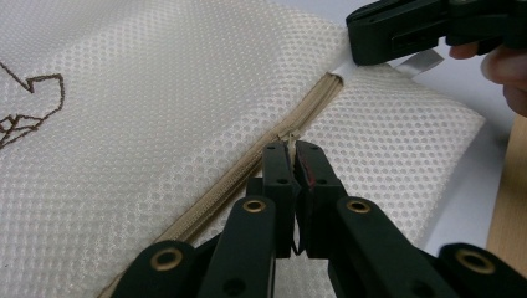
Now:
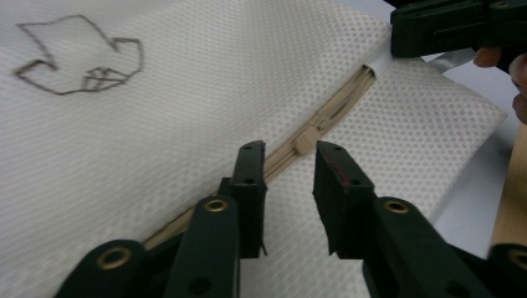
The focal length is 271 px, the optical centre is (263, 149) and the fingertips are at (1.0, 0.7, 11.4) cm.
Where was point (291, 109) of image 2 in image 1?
[255, 117]
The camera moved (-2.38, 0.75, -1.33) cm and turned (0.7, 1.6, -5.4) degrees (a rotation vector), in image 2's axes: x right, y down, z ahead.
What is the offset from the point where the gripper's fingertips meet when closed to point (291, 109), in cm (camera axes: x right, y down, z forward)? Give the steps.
Same point in image 1: (255, 117)
Lens distortion: small
Corrected for the turn = (255, 117) rotated by (-0.7, -1.6, 5.4) degrees = (250, 119)
Shift in x = 250 − 291 = -41 px
Pixels from centre = 250 − 263 = -13 px
Depth = (focal length × move right − pixels from centre × move ahead) / shift = (271 × (-2.38) − (-13) × (-1.33)) / (-41) = (-644.98 − 17.29) / (-41) = -662.27 / (-41) = 16.2 cm
Right of the camera = (x − centre x) × depth / focal length = (291 − 263) × 16.2 / 271 = 1.7 cm
Down from the camera = (y − centre y) × depth / focal length = (109 − 149) × 16.2 / 271 = -2.4 cm
From the fingertips = (right, down, depth) − fingertips = (1.7, -2.4, 16.2) − (1.0, 0.7, 11.4) = (0.7, -3.1, 4.8) cm
Between the fingers? no
